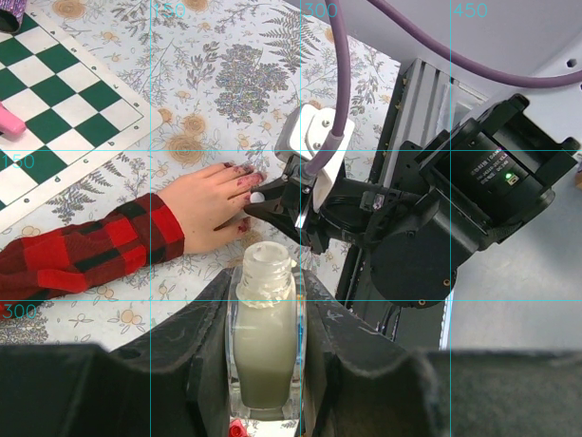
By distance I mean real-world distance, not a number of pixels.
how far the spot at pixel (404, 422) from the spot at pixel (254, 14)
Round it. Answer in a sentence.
In the real scene, the spot at pixel (404, 422) and the spot at pixel (254, 14) are separated by 28 inches, point to point.
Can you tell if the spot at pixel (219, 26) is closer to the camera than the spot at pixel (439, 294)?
Nope.
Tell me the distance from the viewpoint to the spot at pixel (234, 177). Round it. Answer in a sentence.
The z-distance from the camera to the spot at pixel (234, 177) is 19 inches.
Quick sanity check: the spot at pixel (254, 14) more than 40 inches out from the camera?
Nope.
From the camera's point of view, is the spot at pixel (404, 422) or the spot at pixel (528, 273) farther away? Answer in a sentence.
Depth comparison of the spot at pixel (528, 273) and the spot at pixel (404, 422): the farther is the spot at pixel (528, 273).
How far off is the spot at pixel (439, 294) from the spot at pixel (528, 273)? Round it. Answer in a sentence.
The spot at pixel (528, 273) and the spot at pixel (439, 294) sit about 16 inches from each other.
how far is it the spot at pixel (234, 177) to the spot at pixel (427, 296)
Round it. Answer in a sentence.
The 3D distance between the spot at pixel (234, 177) and the spot at pixel (427, 296) comes to 11 inches.
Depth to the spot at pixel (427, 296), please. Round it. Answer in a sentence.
From the lens, the spot at pixel (427, 296) is about 11 inches away.
